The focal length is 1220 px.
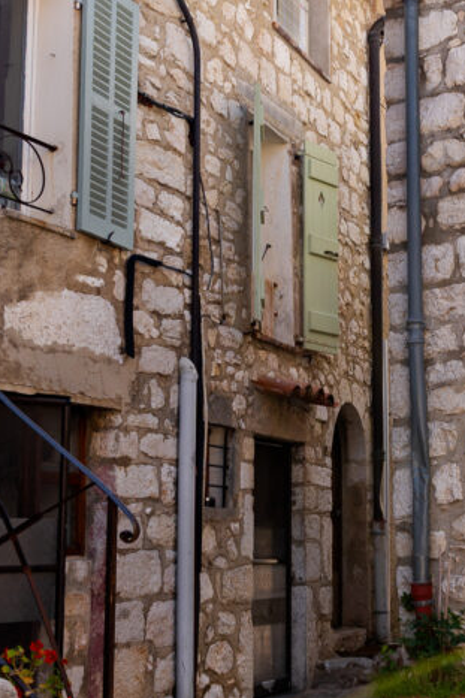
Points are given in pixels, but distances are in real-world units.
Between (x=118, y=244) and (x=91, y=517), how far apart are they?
1487 millimetres

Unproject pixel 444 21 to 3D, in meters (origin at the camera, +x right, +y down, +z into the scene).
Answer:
(1.17, -1.81, 6.61)

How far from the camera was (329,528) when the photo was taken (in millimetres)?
9671

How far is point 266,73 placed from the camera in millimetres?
8967

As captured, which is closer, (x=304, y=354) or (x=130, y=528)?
(x=130, y=528)

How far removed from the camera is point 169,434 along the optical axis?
23.9 feet

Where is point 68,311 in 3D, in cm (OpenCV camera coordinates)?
(-84, -20, 636)

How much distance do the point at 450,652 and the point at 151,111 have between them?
355 centimetres

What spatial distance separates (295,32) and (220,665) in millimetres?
5204

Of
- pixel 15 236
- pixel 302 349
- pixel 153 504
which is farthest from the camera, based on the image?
pixel 302 349

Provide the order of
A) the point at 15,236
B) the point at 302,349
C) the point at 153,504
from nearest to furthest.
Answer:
the point at 15,236, the point at 153,504, the point at 302,349

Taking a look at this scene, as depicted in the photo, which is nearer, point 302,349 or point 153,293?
point 153,293

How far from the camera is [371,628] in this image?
10.3 metres

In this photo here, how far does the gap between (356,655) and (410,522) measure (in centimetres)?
373

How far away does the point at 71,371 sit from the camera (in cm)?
636

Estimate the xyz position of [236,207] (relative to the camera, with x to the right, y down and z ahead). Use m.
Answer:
(0.03, -0.97, 8.31)

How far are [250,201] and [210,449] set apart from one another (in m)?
1.73

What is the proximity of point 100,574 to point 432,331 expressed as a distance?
2195 mm

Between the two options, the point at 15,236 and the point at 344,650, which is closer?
the point at 15,236

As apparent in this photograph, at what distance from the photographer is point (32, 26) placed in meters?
6.62

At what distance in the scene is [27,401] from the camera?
622 centimetres

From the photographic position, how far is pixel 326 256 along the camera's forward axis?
9416 mm

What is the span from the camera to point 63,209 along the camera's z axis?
21.1ft
